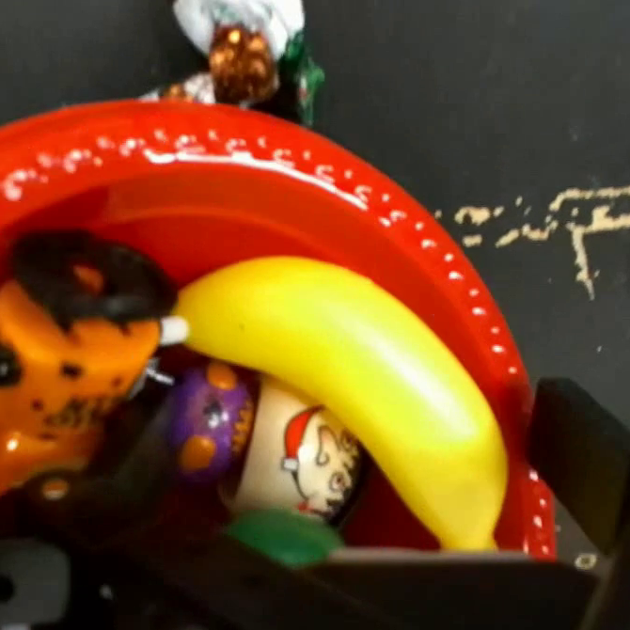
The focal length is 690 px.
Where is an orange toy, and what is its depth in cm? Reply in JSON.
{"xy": [69, 341], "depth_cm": 12.0}
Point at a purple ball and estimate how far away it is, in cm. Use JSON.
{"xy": [211, 395], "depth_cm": 14.4}
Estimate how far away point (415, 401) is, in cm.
13.3
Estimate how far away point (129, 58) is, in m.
0.153
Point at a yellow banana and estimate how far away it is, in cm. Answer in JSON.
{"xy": [290, 318], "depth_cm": 13.4}
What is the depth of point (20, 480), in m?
0.131
